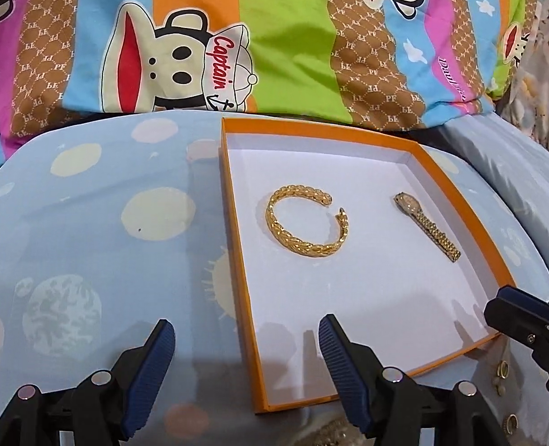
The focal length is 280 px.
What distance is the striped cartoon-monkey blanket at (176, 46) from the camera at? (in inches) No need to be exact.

11

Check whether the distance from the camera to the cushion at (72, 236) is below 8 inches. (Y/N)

Y

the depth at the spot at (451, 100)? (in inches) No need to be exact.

17

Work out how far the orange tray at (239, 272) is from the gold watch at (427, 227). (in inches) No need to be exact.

7

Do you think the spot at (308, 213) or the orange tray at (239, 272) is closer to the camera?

orange tray at (239, 272)

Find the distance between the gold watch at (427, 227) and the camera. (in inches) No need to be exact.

8

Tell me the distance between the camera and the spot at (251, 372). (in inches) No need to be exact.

4

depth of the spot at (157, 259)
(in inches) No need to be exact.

6

